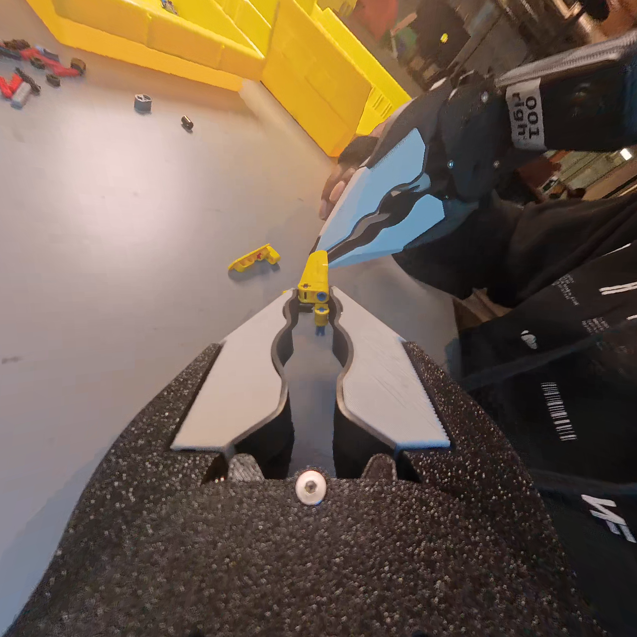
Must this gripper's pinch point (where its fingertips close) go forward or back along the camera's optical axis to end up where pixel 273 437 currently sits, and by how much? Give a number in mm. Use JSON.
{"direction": "back", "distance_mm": 83}

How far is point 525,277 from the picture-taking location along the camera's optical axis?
0.328m

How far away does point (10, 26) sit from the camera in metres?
0.202

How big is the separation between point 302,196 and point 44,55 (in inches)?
8.78

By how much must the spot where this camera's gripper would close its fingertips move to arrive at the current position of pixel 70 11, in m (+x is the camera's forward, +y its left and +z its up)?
(0.045, 0.183, 0.212)

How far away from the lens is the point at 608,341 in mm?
199

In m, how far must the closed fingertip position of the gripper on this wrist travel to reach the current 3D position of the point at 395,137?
0.109

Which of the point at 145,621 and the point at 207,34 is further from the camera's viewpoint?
the point at 207,34

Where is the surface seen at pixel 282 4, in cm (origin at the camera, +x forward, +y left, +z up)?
(33.9, 4.6, 39.9)

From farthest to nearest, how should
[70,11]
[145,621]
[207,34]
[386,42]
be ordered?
1. [386,42]
2. [207,34]
3. [70,11]
4. [145,621]

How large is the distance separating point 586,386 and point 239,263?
26.9 centimetres

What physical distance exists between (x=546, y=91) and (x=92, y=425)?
0.932 ft

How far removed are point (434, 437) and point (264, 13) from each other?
452 millimetres

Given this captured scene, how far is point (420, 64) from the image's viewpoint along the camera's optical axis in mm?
3560

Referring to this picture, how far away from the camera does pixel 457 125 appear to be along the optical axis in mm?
173

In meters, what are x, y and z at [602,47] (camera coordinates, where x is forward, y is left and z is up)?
(0.124, -0.132, 0.126)

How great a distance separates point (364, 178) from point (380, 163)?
0.53 inches

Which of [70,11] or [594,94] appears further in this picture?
[70,11]

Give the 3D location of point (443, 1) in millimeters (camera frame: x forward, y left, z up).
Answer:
(3487, -1630, 4140)

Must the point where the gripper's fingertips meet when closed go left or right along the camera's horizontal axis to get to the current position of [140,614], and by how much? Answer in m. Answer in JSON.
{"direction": "left", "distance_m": 0.025}

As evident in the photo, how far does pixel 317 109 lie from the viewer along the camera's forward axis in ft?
1.255

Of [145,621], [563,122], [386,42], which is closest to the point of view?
[145,621]

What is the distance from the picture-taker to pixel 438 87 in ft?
0.538

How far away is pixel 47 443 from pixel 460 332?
0.382 meters

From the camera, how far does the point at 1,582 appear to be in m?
0.086

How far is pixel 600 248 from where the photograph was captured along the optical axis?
267 mm
